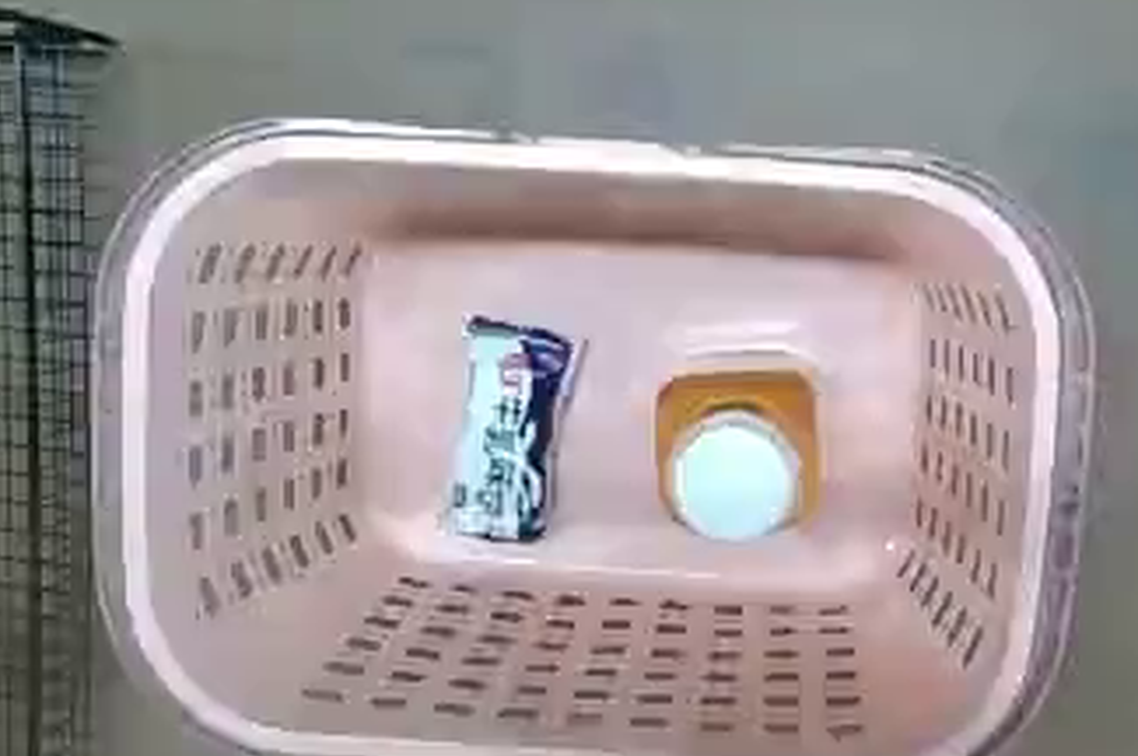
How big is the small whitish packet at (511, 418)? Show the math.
Physical size ≈ 8.7 cm
Edge pixels: (497, 536), (523, 328)
Size in pixels = √((523 - 497)² + (536 - 328)²) = 210 px
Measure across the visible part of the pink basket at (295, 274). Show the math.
Physical size ≈ 30.0 cm
Edge pixels: (99, 428), (1085, 485)
Size in pixels = √((1085 - 99)² + (485 - 428)²) = 988 px
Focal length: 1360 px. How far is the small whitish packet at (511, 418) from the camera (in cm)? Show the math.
Depth = focal length · physical size / size in pixels = 1360 · 8.7 / 210 = 56.3 cm
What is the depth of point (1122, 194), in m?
0.563
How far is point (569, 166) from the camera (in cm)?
40.3
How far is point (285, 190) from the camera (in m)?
0.436
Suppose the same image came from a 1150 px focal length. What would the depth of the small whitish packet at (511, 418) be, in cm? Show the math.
Depth = focal length · physical size / size in pixels = 1150 · 8.7 / 210 = 47.6 cm
